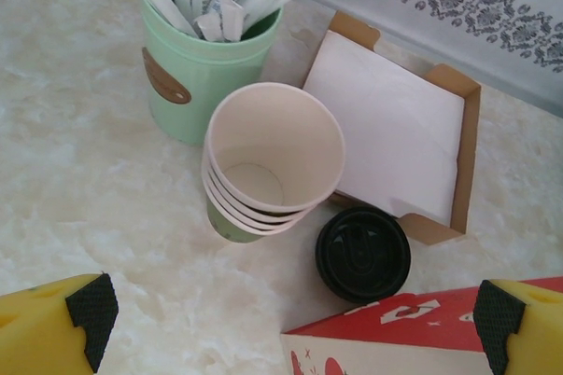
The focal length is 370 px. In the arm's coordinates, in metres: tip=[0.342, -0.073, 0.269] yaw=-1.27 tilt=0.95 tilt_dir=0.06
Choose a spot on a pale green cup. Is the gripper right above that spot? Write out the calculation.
Pale green cup: pixel (191, 75)
Spot straight below the gripper: (198, 327)
Offset right in the image ≈ -0.036 m
Offset up in the image ≈ 0.169 m
Image right, in the arm's axes = (cos(yaw), sin(yaw)) = (cos(-1.27), sin(-1.27)) = (0.296, -0.955)
Image up, in the arm's axes = (-sin(yaw), cos(yaw)) = (0.955, 0.296)
Move = offset right · image right + offset up · image up = -0.036 · (0.296, -0.955) + 0.169 · (0.955, 0.296) = (0.151, 0.084) m
Goal = tip + move = (0.342, -0.073) + (0.151, 0.084) = (0.493, 0.011) m
Length of the move = √(0.151² + 0.084²) = 0.173 m
Lined up (within 0.02 m)? 0.173 ≥ 0.02, so no
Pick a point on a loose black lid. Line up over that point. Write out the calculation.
Loose black lid: pixel (363, 255)
Spot straight below the gripper: (198, 327)
Offset right in the image ≈ 0.149 m
Offset up in the image ≈ 0.067 m
Image right, in the arm's axes = (cos(yaw), sin(yaw)) = (cos(-1.27), sin(-1.27)) = (0.296, -0.955)
Image up, in the arm's axes = (-sin(yaw), cos(yaw)) = (0.955, 0.296)
Move = offset right · image right + offset up · image up = 0.149 · (0.296, -0.955) + 0.067 · (0.955, 0.296) = (0.108, -0.122) m
Goal = tip + move = (0.342, -0.073) + (0.108, -0.122) = (0.450, -0.195) m
Length of the move = √(0.108² + (-0.122)²) = 0.163 m
Lined up to begin with (within 0.02 m)? 0.163 ≥ 0.02, so no
